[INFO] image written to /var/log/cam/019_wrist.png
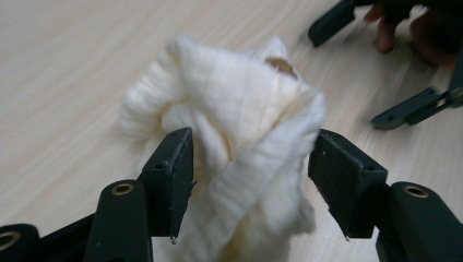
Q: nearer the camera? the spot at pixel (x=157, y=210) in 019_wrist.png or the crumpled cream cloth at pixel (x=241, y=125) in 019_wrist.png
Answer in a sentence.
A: From the camera's viewpoint, the closer of the spot at pixel (x=157, y=210) in 019_wrist.png and the crumpled cream cloth at pixel (x=241, y=125) in 019_wrist.png is the spot at pixel (x=157, y=210) in 019_wrist.png.
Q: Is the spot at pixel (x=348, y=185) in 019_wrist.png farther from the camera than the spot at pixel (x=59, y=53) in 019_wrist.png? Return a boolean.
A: false
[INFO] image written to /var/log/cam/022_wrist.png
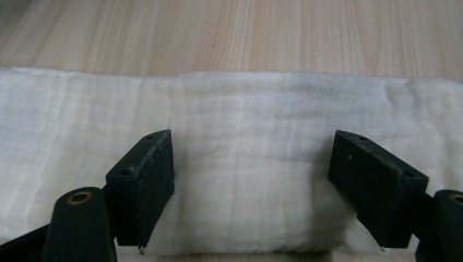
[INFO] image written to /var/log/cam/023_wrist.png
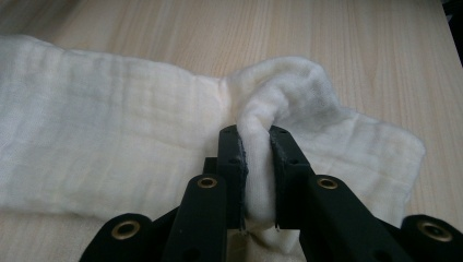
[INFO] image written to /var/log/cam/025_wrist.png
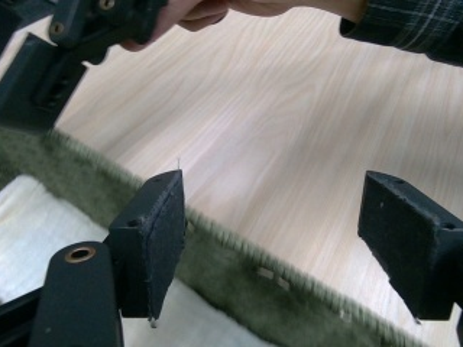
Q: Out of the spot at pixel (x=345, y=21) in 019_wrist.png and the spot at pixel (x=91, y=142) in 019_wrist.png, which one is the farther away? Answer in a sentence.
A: When the spot at pixel (x=345, y=21) in 019_wrist.png and the spot at pixel (x=91, y=142) in 019_wrist.png are compared by camera distance, the farther is the spot at pixel (x=345, y=21) in 019_wrist.png.
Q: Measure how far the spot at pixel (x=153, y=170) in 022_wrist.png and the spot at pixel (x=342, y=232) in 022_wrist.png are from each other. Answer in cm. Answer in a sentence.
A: Between the spot at pixel (x=153, y=170) in 022_wrist.png and the spot at pixel (x=342, y=232) in 022_wrist.png, the distance is 8.2 centimeters.
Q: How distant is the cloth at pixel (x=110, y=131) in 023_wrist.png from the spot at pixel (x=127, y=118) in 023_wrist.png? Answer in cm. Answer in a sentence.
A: The distance of the spot at pixel (x=127, y=118) in 023_wrist.png from the cloth at pixel (x=110, y=131) in 023_wrist.png is about 0.8 centimeters.
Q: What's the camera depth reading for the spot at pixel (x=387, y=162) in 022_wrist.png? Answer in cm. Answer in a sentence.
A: The spot at pixel (x=387, y=162) in 022_wrist.png sits 6.9 centimeters from the camera.
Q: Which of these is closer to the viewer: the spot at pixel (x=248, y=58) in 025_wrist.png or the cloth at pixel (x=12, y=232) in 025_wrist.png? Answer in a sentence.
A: From the camera's viewpoint, the closer of the spot at pixel (x=248, y=58) in 025_wrist.png and the cloth at pixel (x=12, y=232) in 025_wrist.png is the cloth at pixel (x=12, y=232) in 025_wrist.png.
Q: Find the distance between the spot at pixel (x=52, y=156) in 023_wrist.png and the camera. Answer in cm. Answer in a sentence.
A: The camera is separated from the spot at pixel (x=52, y=156) in 023_wrist.png by 8.9 centimeters.
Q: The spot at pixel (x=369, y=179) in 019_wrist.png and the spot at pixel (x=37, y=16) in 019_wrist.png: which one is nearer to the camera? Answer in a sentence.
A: Depth-wise, of the spot at pixel (x=369, y=179) in 019_wrist.png and the spot at pixel (x=37, y=16) in 019_wrist.png, the nearer is the spot at pixel (x=369, y=179) in 019_wrist.png.
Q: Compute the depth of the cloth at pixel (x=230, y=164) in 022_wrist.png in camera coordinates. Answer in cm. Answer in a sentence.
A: From where the picture was taken, the cloth at pixel (x=230, y=164) in 022_wrist.png is about 11.0 centimeters away.
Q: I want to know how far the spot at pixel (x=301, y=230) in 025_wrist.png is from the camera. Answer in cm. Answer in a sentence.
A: Along the camera's viewing axis, the spot at pixel (x=301, y=230) in 025_wrist.png is 28.0 centimeters out.
